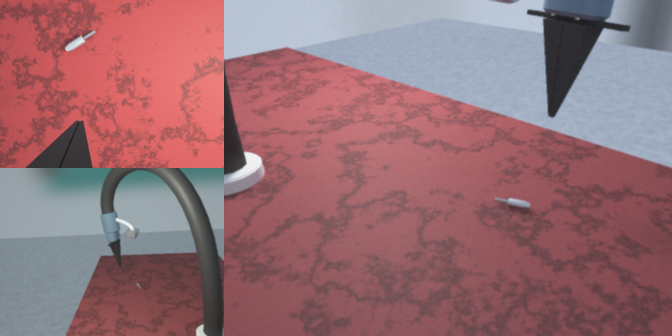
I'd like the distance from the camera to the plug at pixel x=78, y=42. Approx. 21.9 centimetres.
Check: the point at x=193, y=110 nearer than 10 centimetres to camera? No.
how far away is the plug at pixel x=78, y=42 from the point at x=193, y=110 Approx. 18.3 centimetres.
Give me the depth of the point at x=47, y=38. Approx. 22.9 centimetres.
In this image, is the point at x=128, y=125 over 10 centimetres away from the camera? Yes.
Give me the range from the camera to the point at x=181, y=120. Approx. 24.9 centimetres.
